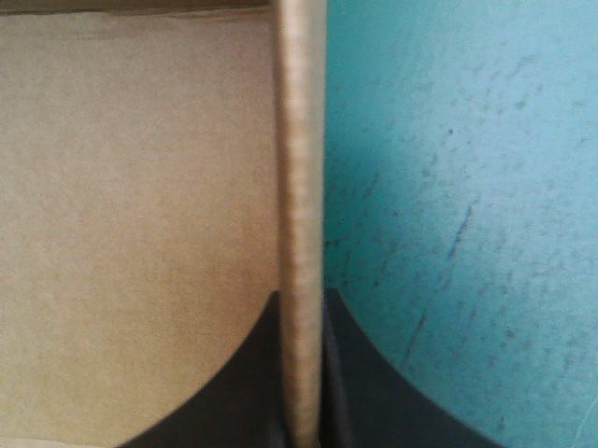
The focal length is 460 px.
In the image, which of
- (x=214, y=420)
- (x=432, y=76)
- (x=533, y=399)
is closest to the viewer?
(x=214, y=420)

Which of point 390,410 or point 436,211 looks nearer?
point 390,410

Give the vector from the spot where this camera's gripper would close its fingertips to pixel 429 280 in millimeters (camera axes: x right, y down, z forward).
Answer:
(62, 5, 99)

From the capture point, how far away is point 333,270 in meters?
0.235

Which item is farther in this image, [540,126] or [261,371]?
[540,126]

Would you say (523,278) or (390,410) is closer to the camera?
(390,410)

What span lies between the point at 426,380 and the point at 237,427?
0.175 metres

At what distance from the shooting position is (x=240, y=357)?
8.6 centimetres

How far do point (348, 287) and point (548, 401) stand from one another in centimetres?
9.8

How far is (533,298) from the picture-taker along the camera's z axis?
20.7cm

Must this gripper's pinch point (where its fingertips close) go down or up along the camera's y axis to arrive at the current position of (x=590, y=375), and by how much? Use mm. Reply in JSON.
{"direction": "down", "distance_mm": 41}

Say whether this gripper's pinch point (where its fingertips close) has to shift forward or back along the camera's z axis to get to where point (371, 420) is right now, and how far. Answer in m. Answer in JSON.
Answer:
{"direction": "back", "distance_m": 0.057}

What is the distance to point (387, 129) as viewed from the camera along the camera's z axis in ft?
0.777

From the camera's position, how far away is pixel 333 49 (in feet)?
0.822

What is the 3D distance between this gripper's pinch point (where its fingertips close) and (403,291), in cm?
11.4

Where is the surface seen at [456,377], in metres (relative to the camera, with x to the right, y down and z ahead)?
(0.072, 0.080, 0.212)

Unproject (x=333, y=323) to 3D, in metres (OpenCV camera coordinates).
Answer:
(0.008, 0.026, 0.099)

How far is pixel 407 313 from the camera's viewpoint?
222 millimetres

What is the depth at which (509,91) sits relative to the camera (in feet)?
0.726

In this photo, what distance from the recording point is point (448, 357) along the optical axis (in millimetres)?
214

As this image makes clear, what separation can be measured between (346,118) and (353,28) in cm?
4.9

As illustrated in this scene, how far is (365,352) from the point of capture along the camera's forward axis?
0.088 meters

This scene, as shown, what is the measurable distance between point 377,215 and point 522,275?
0.071m

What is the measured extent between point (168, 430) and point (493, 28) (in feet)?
0.759

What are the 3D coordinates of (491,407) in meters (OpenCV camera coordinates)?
(0.086, 0.091, 0.206)

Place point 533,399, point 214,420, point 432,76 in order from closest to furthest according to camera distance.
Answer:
point 214,420
point 533,399
point 432,76
